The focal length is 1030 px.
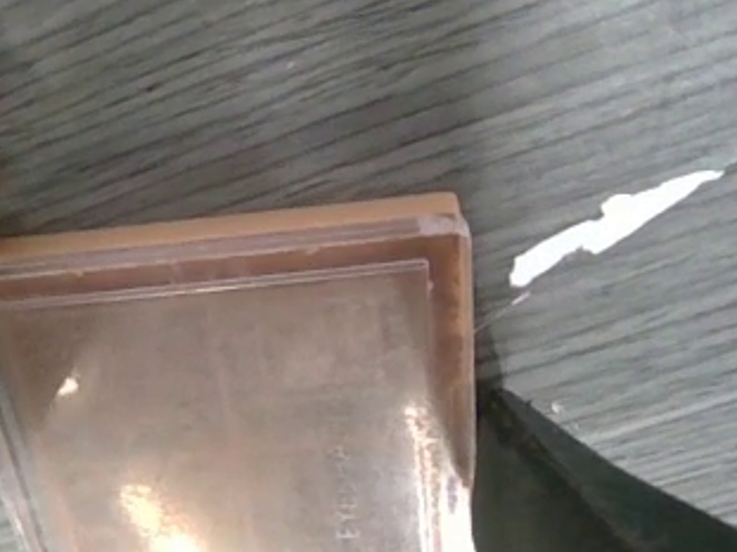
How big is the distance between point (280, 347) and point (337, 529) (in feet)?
0.104

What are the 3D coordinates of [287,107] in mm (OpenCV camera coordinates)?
(-10, -21, 125)

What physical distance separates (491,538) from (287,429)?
0.101 feet

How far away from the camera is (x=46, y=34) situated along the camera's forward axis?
118mm

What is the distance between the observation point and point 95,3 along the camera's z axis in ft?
0.381

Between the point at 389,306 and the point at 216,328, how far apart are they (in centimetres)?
2.2

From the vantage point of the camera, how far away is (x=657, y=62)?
126 millimetres

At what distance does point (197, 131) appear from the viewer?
12.6 cm

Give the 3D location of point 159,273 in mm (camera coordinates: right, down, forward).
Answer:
(-26, 0, 126)

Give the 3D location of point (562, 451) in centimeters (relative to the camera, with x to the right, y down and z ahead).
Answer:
(2.1, 2.0, 11.8)

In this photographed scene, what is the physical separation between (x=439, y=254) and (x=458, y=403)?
2.1cm

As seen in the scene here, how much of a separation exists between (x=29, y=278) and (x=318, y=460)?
1.80 inches

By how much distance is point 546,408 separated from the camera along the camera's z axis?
15.4 cm

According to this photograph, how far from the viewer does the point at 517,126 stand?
5.09 inches

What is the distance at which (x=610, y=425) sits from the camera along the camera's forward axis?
6.15 inches

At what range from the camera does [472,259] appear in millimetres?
139

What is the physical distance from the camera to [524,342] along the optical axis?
0.483 feet
